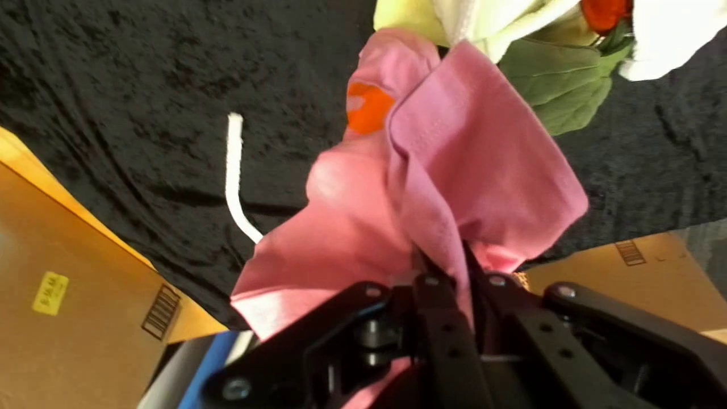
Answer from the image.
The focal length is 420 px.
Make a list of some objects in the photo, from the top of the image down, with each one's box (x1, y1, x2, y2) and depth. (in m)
white cloth: [619, 0, 727, 81]; 0.279 m
green fabric leaf: [499, 24, 633, 136]; 0.325 m
white rope: [225, 113, 263, 244]; 0.454 m
cardboard box: [0, 165, 182, 409]; 0.494 m
cardboard box: [525, 233, 727, 340]; 0.834 m

